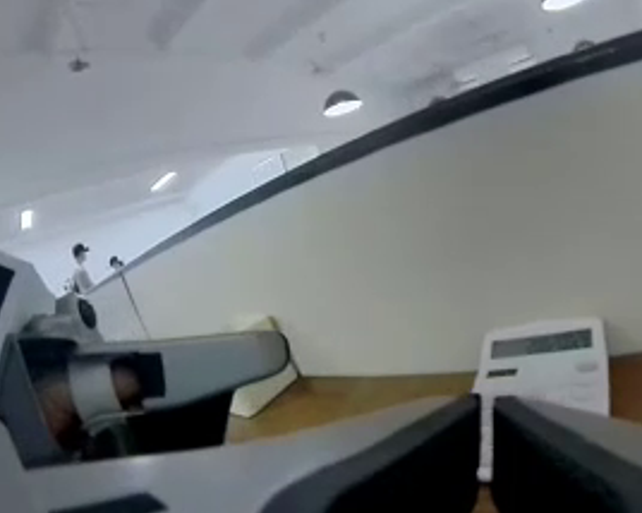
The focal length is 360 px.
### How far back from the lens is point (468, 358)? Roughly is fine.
Around 36 cm

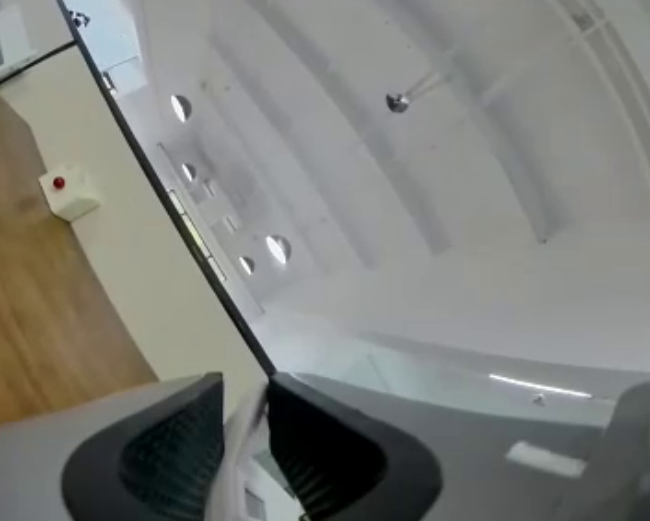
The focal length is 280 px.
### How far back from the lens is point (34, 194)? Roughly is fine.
Around 39 cm

